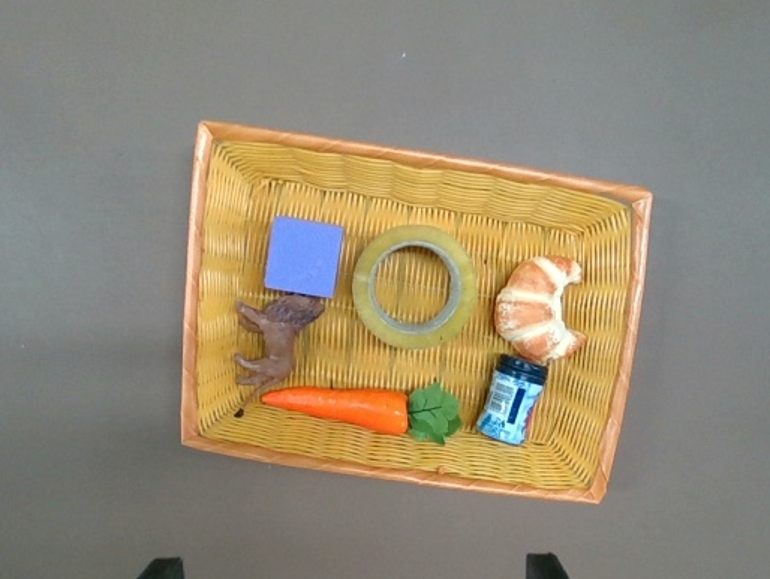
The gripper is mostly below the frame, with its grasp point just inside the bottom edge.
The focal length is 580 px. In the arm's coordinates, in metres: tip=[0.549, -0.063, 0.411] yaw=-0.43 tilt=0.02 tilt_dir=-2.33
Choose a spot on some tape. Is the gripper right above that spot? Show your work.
Tape: at (400, 335)
Spot straight below the gripper: (384, 356)
Gap right in the image ≈ 0.017 m
Gap up in the image ≈ 0.023 m
Image right, in the arm's axes = (cos(yaw), sin(yaw)) = (cos(-0.43), sin(-0.43)) = (0.909, -0.417)
Image up, in the arm's axes = (-sin(yaw), cos(yaw)) = (0.417, 0.909)
Move = gap right × image right + gap up × image up = 0.017 × (0.909, -0.417) + 0.023 × (0.417, 0.909) = (0.025, 0.014) m
Target = tip + move = (0.549, -0.063) + (0.025, 0.014) = (0.574, -0.049) m
Length of the move = √(0.025² + 0.014²) = 0.029 m
Lined up (within 0.02 m)? 0.029 ≥ 0.02, so no
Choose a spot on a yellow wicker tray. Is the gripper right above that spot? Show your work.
Yellow wicker tray: at (510, 215)
Spot straight below the gripper: (384, 356)
Gap right in the image ≈ 0.121 m
Gap up in the image ≈ 0.135 m
Image right, in the arm's axes = (cos(yaw), sin(yaw)) = (cos(-0.43), sin(-0.43)) = (0.909, -0.417)
Image up, in the arm's axes = (-sin(yaw), cos(yaw)) = (0.417, 0.909)
Move = gap right × image right + gap up × image up = 0.121 × (0.909, -0.417) + 0.135 × (0.417, 0.909) = (0.166, 0.072) m
Target = tip + move = (0.549, -0.063) + (0.166, 0.072) = (0.715, 0.009) m
Length of the move = √(0.166² + 0.072²) = 0.181 m
Lined up (within 0.02 m)? 0.181 ≥ 0.02, so no
